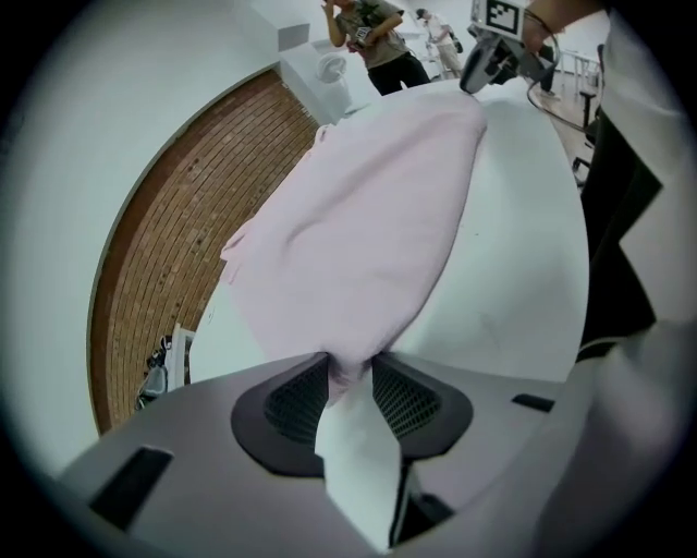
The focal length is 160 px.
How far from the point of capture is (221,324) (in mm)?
282

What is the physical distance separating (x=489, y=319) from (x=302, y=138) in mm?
1825

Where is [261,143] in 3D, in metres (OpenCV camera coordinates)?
(-0.710, -1.070, 1.031)

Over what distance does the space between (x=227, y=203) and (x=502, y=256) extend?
147.1 centimetres

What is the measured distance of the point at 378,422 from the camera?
8.9 cm

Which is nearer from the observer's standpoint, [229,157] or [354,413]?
[354,413]

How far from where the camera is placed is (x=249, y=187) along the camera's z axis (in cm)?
109.4

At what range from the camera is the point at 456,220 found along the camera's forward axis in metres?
0.12

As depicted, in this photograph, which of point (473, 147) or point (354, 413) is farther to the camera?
point (473, 147)

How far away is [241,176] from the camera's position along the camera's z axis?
101.7cm

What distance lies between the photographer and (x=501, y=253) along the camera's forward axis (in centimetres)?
8.8

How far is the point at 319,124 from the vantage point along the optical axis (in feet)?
4.24

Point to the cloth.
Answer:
(358, 217)

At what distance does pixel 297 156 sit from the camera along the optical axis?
128.3cm

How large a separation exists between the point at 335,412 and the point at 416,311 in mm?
100

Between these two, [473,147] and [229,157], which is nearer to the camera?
[473,147]

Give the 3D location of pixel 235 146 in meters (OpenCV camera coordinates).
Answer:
(-0.857, -0.971, 0.904)

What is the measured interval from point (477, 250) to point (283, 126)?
1748mm
